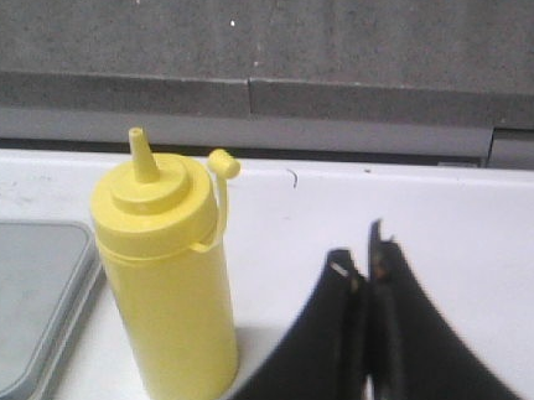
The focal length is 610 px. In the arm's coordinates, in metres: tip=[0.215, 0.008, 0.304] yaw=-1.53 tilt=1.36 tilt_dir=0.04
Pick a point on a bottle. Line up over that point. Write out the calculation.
Bottle: at (157, 218)
Going straight down, the gripper lands: below the picture
Error right in the picture ~ -0.099 m
Error up in the picture ~ 0.141 m
Picture right, in the arm's axes = (cos(yaw), sin(yaw)) = (cos(-1.53), sin(-1.53)) = (0.041, -0.999)
Picture up, in the arm's axes = (-sin(yaw), cos(yaw)) = (0.999, 0.041)
Move = error right * picture right + error up * picture up = -0.099 * (0.041, -0.999) + 0.141 * (0.999, 0.041) = (0.137, 0.105) m
Target = tip + move = (0.215, 0.008) + (0.137, 0.105) = (0.352, 0.113) m
Length of the move = sqrt(0.137**2 + 0.105**2) = 0.173 m
Lined up before the move (within 0.02 m)? 0.173 >= 0.02, so no
